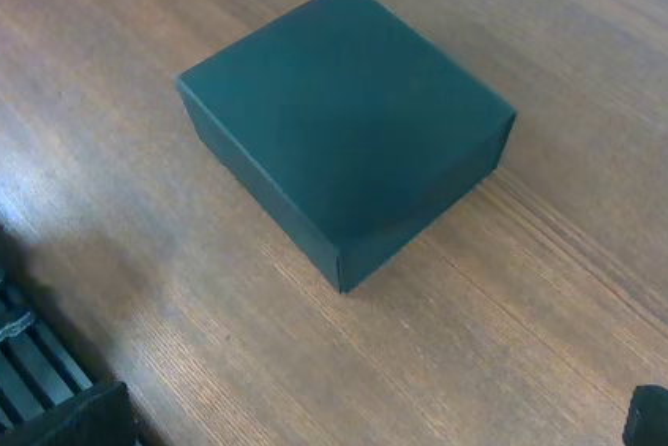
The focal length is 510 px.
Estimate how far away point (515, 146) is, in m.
0.48
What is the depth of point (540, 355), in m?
0.39
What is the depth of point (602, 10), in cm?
57.0
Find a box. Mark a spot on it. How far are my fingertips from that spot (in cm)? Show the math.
Where the fingertips would meet: at (378, 411), depth ≈ 9.5 cm
Box: at (349, 124), depth ≈ 38.9 cm
Forward = object depth - fingertip depth = 38.9 - 9.5 = 29.4 cm
Right of the fingertips ≈ -2.2 cm
Down from the fingertips ≈ -10.9 cm
Straight-line distance = sqrt(forward^2 + right^2 + down^2) = sqrt(29.4^2 + (-2.2)^2 + (-10.9)^2) = 31.4 cm
